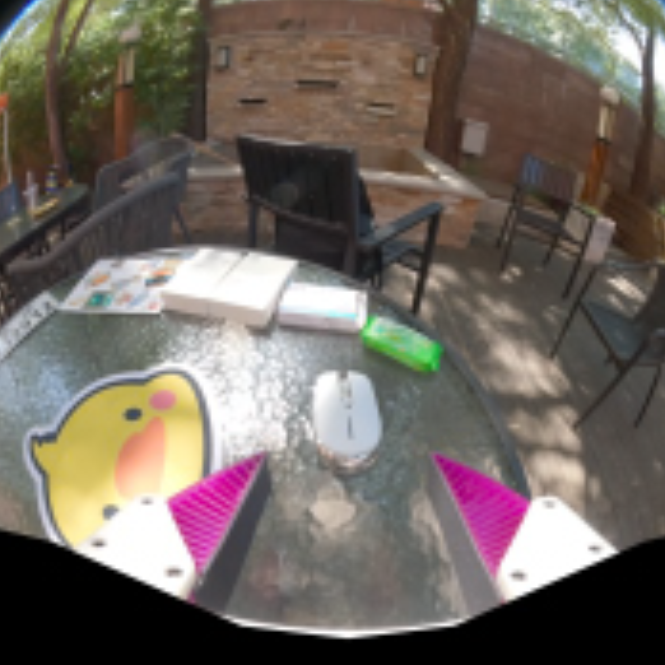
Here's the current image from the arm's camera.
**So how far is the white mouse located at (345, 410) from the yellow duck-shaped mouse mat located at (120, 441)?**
About 0.22 m

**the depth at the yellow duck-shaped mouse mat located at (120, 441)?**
About 0.25 m

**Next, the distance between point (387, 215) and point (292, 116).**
About 2.15 m

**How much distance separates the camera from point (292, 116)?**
About 3.24 m

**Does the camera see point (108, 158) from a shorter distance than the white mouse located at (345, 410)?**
No

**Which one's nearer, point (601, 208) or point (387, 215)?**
Point (387, 215)

